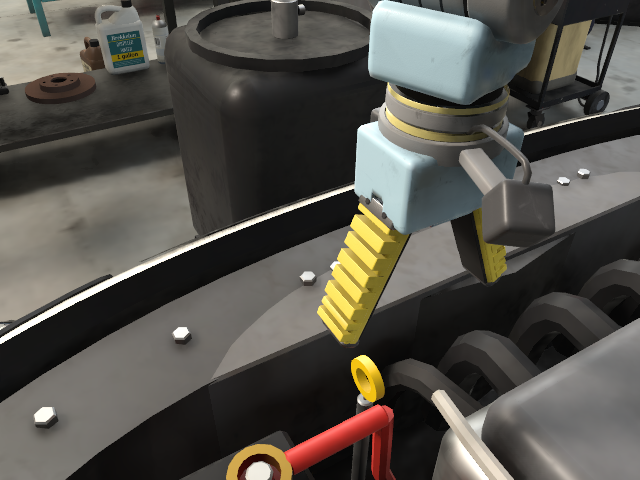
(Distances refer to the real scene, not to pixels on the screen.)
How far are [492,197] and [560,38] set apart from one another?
2.47 meters

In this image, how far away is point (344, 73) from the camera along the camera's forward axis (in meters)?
1.15

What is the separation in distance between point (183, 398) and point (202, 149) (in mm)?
911

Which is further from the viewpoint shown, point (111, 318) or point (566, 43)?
point (566, 43)

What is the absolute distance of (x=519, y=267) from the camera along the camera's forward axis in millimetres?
636

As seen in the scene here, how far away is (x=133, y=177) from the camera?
2.18 meters

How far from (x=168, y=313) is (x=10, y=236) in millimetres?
1617

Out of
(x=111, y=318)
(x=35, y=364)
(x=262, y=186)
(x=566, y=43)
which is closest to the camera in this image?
(x=35, y=364)

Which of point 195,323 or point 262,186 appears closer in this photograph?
point 195,323

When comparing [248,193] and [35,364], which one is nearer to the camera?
[35,364]

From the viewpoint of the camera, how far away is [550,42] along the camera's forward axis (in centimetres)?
235.6

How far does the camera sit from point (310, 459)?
0.35m

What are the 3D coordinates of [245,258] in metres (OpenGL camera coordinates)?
(-0.085, -0.021, -0.635)

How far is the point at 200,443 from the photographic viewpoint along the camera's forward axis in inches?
20.80

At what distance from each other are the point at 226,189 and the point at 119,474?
2.744 ft

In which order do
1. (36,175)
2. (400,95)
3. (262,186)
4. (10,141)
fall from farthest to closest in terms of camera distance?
(36,175) > (10,141) > (262,186) > (400,95)

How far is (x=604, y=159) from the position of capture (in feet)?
2.62

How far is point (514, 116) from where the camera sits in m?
2.63

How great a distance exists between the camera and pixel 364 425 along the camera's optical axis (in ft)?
1.19

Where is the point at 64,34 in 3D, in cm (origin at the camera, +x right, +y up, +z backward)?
(-162.0, 130.3, -351.8)

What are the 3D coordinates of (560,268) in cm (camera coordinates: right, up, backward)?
(31.3, -3.7, -72.3)

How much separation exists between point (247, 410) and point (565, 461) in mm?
289

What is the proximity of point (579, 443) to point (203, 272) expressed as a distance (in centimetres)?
38.6
